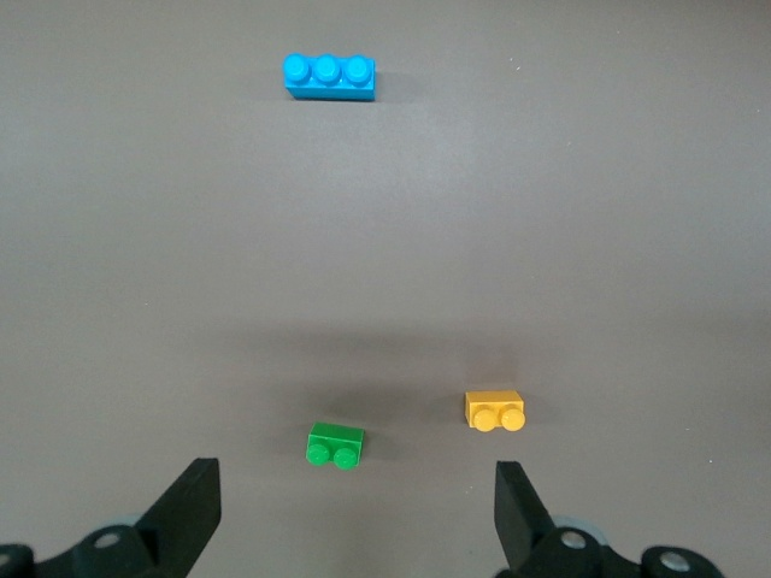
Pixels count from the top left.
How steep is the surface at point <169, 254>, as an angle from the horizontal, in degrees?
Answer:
0
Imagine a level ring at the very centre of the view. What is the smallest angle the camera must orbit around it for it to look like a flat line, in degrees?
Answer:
82
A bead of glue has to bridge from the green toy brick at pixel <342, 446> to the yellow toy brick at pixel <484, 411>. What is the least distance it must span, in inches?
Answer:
5
